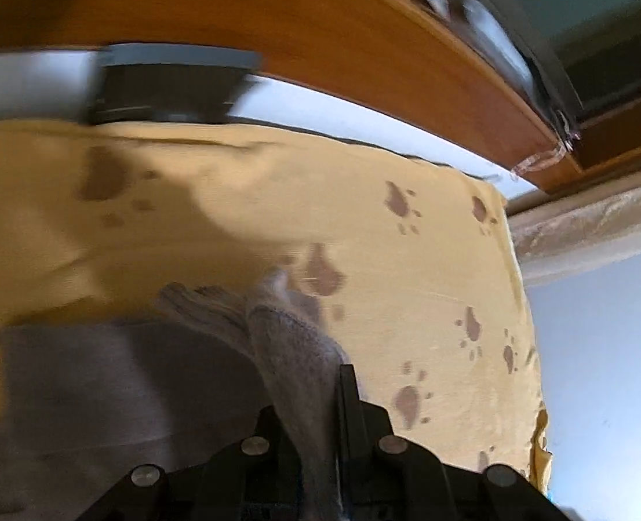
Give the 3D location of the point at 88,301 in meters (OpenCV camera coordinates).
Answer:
(-0.138, 0.022, 0.180)

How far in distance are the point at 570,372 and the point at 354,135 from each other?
2.136 m

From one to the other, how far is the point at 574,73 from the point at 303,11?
0.673m

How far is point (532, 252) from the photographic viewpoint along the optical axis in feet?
2.615

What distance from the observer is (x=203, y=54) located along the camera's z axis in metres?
0.183

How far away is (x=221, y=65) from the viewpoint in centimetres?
19.2

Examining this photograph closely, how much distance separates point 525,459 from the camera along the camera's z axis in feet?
1.459

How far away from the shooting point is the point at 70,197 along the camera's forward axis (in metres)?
0.187

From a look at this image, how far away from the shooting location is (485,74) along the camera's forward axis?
0.875ft

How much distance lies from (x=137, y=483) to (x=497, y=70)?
0.380m

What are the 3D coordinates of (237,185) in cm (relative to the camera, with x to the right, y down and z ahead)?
(-6.4, -5.9, 26.7)

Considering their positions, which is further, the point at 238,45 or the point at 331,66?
the point at 331,66

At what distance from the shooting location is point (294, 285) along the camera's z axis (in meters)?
0.273

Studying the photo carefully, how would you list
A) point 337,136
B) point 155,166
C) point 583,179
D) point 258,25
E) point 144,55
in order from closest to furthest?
point 144,55 → point 258,25 → point 155,166 → point 337,136 → point 583,179

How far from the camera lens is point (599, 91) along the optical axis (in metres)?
0.494

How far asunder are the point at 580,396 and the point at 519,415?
6.031 ft

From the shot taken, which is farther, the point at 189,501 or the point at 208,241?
the point at 208,241

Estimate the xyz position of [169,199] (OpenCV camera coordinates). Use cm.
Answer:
(-10.5, -4.4, 23.0)

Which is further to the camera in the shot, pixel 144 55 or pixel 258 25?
pixel 258 25

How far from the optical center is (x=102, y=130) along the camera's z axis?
0.203 meters

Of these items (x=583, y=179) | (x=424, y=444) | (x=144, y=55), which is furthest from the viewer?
(x=583, y=179)

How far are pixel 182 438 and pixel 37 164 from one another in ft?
0.652

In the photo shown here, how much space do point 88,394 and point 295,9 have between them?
0.255 m
